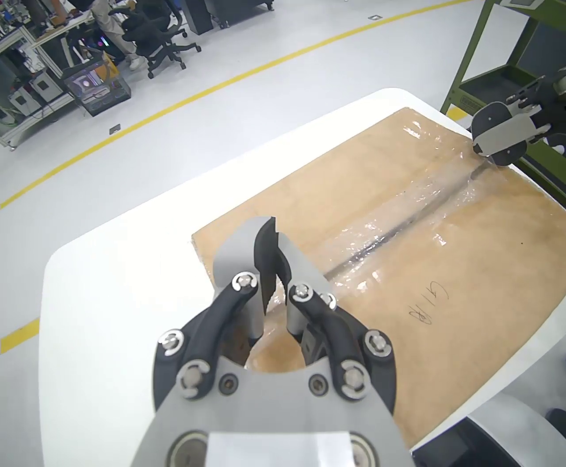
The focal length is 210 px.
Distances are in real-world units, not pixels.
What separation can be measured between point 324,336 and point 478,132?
0.26 meters

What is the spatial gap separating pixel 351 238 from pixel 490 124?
174 millimetres

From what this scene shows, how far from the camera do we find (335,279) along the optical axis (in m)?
0.18

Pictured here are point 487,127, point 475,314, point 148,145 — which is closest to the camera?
point 475,314

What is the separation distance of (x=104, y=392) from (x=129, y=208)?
4.452 feet

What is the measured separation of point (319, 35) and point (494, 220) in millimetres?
2905

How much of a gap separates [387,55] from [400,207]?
241.7 cm

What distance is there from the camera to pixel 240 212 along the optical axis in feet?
0.75

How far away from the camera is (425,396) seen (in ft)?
0.43

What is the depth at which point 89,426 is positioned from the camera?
298 mm

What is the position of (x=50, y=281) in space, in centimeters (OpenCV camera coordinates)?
(-51.0, 10.4, 44.3)

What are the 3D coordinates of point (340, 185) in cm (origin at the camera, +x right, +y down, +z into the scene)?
(6.9, -5.2, 22.0)

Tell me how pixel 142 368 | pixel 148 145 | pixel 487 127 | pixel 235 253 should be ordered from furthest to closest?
pixel 148 145, pixel 142 368, pixel 487 127, pixel 235 253

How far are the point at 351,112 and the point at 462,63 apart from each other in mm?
552

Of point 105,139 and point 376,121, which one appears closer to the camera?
point 376,121

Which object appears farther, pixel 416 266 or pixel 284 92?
pixel 284 92

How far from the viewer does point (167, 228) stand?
17.65 inches

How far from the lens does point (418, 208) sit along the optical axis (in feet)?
0.62

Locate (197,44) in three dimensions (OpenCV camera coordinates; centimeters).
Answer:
(-99.6, -246.9, 257.4)

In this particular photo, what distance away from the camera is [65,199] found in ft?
5.16

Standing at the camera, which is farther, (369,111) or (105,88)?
(105,88)

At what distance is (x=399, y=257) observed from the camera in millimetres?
175

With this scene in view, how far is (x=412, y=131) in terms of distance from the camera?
234 millimetres
